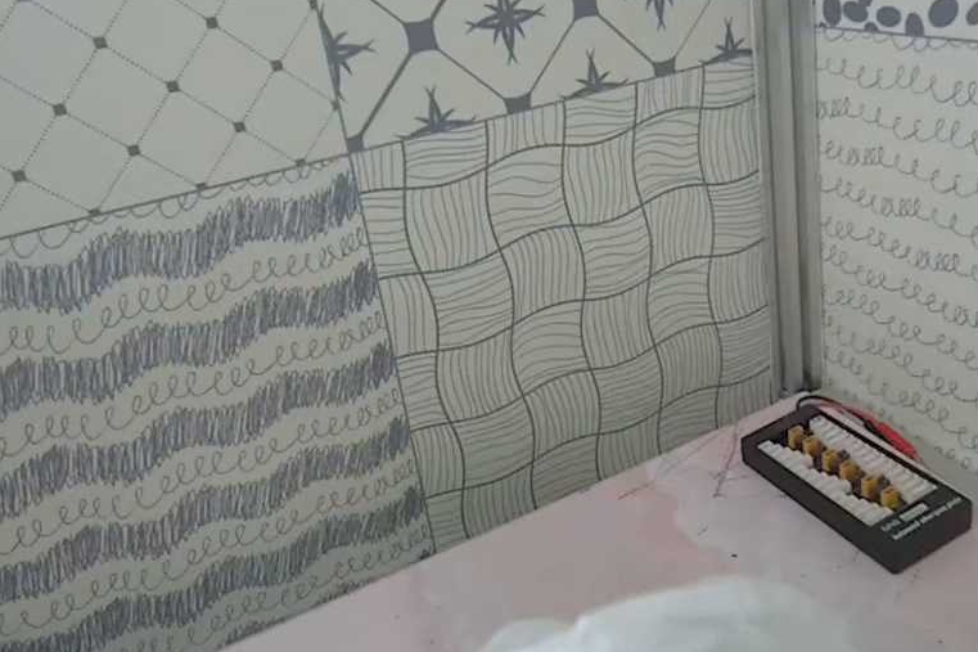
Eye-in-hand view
Question: I need the length of the small black connector board.
Answer: 0.140 m

